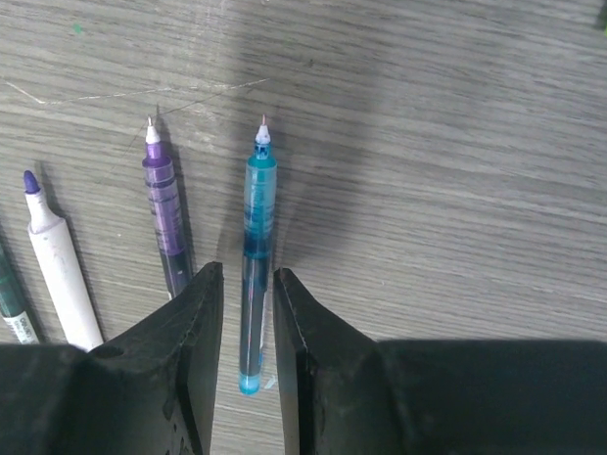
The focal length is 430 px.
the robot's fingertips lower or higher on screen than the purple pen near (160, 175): Lower.
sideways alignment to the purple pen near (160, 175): Left by 2.6 cm.
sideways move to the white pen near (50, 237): Left by 6.7 cm.
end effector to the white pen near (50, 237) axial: 0.8 cm.
